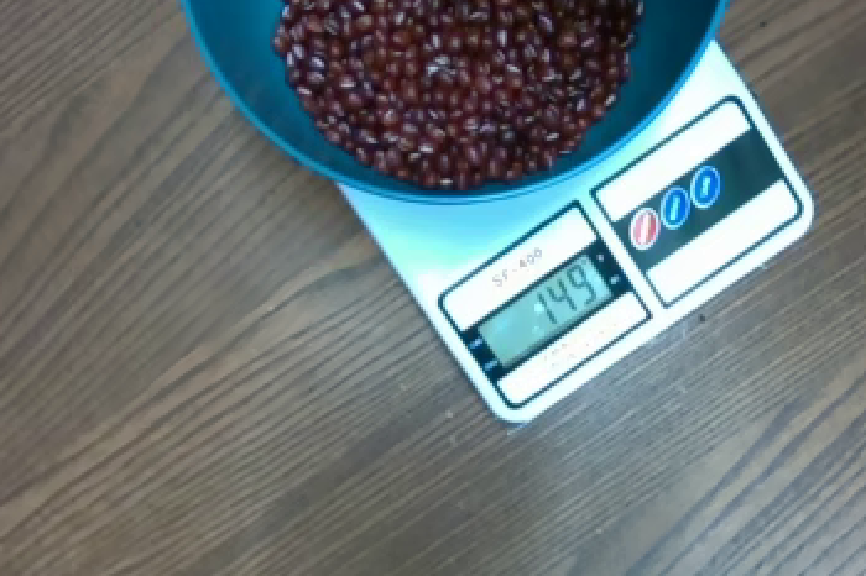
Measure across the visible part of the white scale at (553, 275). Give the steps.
Physical size ≈ 15.5 cm
Opposite edges: (423, 313), (751, 95)
Size in the image = sqrt((751 - 423)^2 + (313 - 95)^2) = 394 px
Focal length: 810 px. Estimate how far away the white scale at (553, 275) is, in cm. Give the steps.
Distance from the camera = focal length * physical size / size in the image = 810 * 15.5 / 394 = 31.9 cm
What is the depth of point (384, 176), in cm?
27.8
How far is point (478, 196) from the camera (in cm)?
23.5
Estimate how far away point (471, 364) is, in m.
0.324
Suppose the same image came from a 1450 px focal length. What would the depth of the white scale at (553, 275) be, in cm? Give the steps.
Distance from the camera = focal length * physical size / size in the image = 1450 * 15.5 / 394 = 57.0 cm
